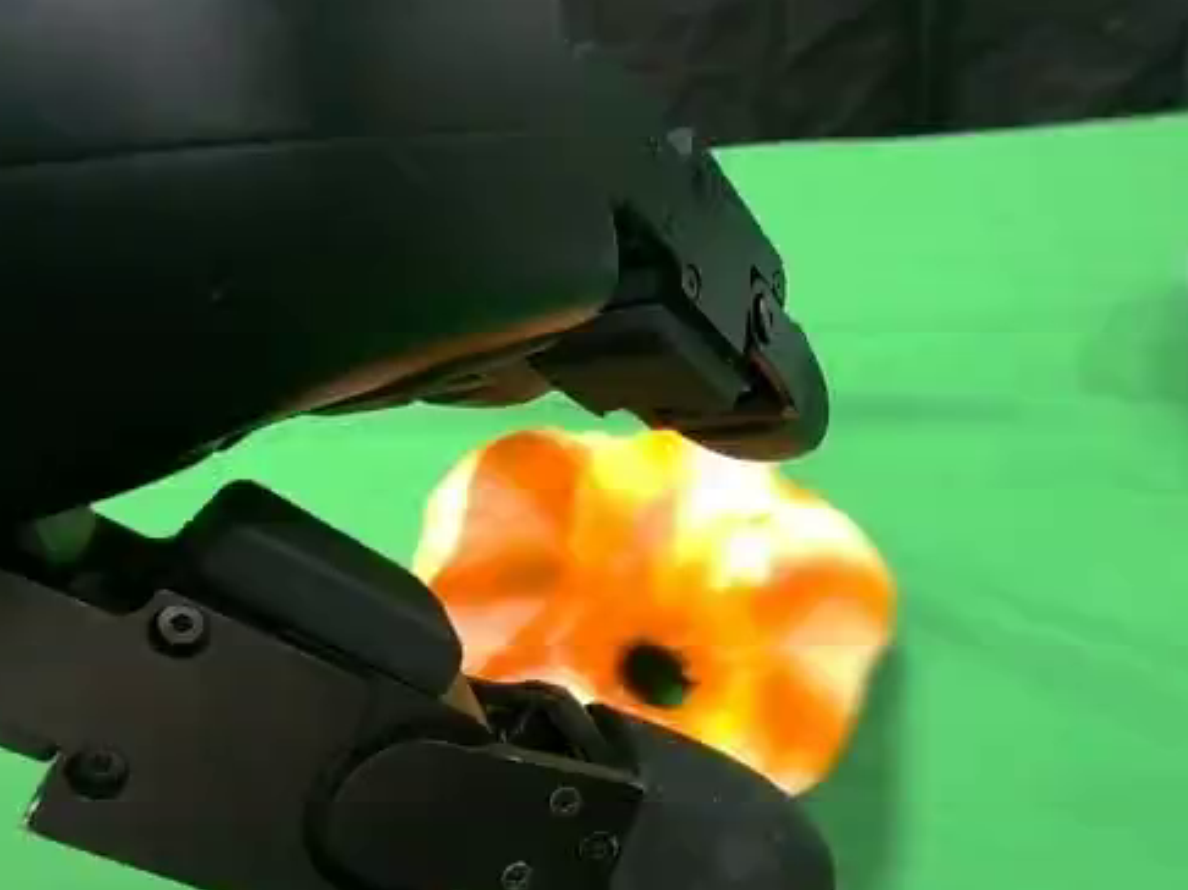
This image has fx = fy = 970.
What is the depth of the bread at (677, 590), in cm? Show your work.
Real size ≈ 10.4 cm
Edge pixels: (428, 500), (876, 663)
Apparent size = sqrt((876 - 428)^2 + (663 - 500)^2) = 477 px
Depth = focal length * real size / apparent size = 970 * 10.4 / 477 = 21.1 cm
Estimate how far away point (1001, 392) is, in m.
0.297
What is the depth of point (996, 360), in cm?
31.5
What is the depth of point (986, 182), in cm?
47.0
